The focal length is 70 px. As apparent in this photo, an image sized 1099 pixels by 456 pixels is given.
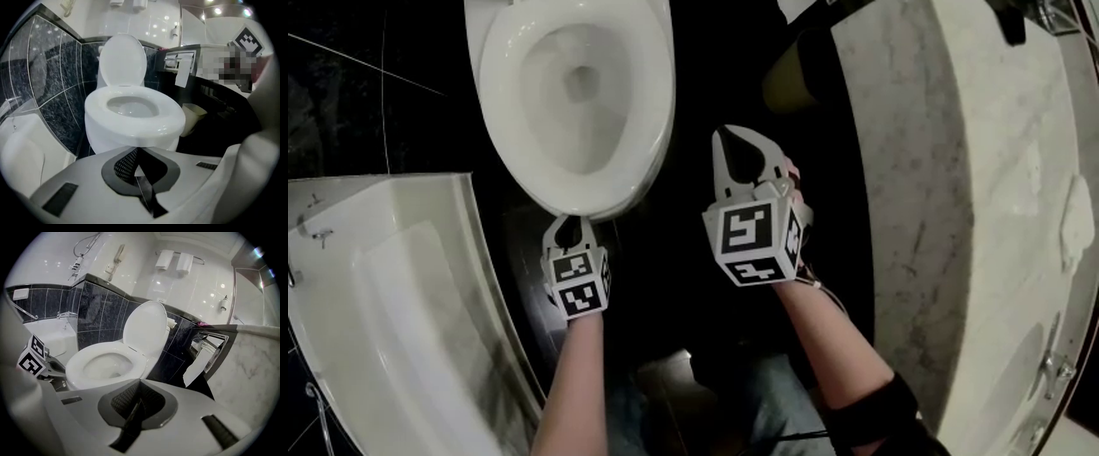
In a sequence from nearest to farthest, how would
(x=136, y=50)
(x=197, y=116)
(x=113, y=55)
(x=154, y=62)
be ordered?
(x=113, y=55) → (x=136, y=50) → (x=197, y=116) → (x=154, y=62)

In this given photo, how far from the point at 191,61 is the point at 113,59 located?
54.5 cm

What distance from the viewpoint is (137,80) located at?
1.631 ft

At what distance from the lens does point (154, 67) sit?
2.370ft

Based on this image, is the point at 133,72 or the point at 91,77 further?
the point at 91,77

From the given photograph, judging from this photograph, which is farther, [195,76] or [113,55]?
[113,55]

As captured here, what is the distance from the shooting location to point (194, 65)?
1.026 feet

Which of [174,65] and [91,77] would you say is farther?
[91,77]

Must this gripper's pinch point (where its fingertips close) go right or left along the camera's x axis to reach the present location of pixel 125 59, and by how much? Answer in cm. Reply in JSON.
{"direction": "left", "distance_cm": 11.5}

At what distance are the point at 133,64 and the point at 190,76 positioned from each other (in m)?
0.44

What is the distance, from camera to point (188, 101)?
2.116ft

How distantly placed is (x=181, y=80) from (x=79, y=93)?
35.35 inches

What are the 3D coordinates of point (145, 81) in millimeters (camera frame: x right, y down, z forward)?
(75, -377, 792)

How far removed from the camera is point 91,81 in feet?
1.92

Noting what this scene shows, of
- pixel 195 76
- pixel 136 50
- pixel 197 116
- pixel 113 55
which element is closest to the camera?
pixel 195 76

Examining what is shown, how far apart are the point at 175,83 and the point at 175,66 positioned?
0.15 meters

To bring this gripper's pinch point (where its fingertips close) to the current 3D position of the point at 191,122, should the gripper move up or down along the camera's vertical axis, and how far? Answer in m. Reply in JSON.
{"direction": "down", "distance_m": 0.048}

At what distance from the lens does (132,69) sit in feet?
1.50

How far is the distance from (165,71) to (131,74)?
35.7 cm

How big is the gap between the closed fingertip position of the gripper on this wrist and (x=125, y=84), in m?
0.46

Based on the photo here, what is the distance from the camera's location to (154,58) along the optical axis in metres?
0.66

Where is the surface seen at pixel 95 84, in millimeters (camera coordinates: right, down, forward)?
(-478, -289, 622)

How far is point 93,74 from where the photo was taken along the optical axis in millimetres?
557

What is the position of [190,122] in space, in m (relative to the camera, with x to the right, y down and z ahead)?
(0.470, 0.097, 0.511)

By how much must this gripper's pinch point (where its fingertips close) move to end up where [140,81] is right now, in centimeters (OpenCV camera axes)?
(0.4, -29.3, 39.5)

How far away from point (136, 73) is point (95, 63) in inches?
18.31

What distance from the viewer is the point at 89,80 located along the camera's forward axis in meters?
0.57
